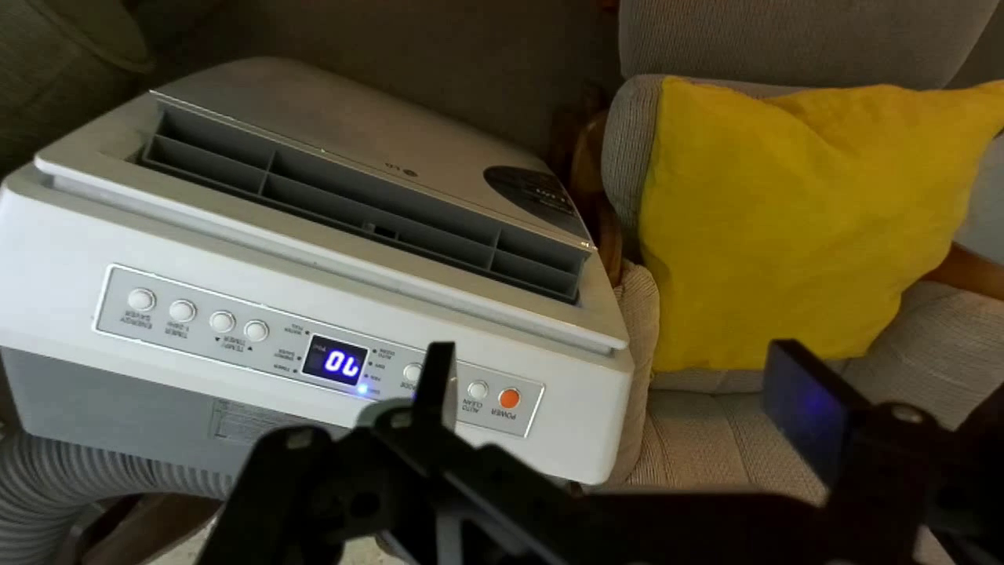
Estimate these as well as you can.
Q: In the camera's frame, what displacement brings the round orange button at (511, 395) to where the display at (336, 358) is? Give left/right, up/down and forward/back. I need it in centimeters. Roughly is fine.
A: 13 centimeters to the left; 3 centimeters up; 3 centimeters back
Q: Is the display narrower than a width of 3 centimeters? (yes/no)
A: no
